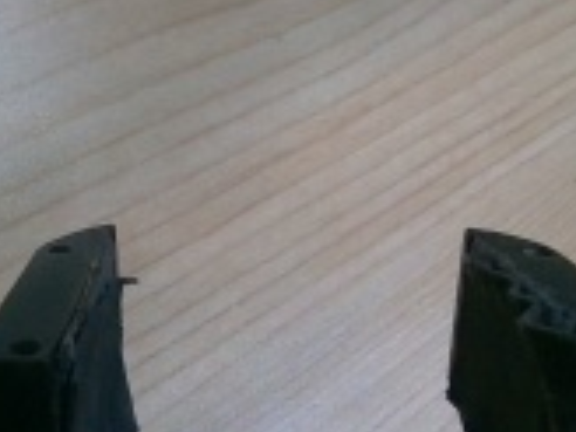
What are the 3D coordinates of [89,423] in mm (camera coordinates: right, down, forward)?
(-22, 23, 80)

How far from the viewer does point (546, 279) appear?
90 mm

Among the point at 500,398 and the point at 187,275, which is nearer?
the point at 500,398

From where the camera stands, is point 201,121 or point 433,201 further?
point 433,201

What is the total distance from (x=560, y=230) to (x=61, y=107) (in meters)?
0.12

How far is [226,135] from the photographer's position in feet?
0.48

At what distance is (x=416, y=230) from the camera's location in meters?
0.17

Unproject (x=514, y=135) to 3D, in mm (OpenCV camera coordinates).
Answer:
(53, -19, 187)

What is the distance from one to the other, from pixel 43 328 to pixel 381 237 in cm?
9.8

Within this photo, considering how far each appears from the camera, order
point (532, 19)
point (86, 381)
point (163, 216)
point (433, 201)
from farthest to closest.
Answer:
point (532, 19) > point (433, 201) > point (163, 216) > point (86, 381)

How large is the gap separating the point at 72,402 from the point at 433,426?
110 mm

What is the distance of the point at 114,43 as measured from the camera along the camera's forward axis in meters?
0.14

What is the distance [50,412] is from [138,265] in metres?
0.06

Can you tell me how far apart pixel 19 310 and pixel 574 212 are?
153 millimetres

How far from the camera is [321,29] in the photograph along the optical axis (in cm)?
15.9

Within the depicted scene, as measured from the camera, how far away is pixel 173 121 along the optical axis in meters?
0.14

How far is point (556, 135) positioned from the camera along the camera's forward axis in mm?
195

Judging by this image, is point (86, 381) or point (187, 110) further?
point (187, 110)

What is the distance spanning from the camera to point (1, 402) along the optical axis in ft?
0.23

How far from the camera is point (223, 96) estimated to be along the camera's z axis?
0.15 m

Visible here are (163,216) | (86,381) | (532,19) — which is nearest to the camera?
(86,381)

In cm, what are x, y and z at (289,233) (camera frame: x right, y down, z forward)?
(0.0, 0.4, 15.1)
